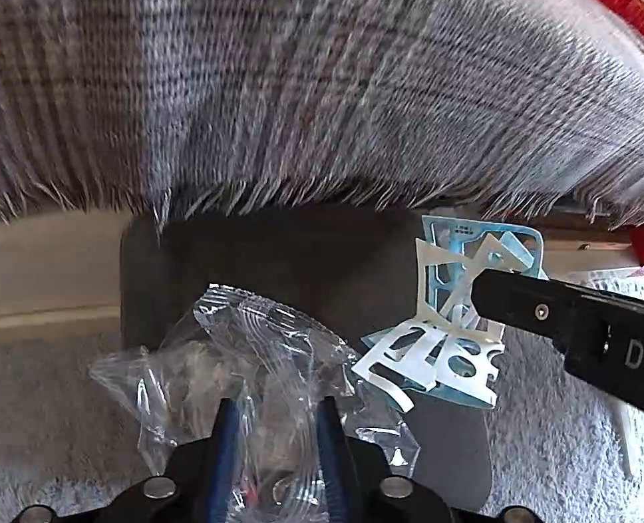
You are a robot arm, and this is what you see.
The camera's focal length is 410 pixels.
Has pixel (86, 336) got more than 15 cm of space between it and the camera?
yes
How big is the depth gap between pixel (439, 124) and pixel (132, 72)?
6.7 cm
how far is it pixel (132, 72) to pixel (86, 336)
33.5 cm
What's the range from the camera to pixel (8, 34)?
8.3 cm
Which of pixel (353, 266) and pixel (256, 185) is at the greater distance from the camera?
pixel (353, 266)
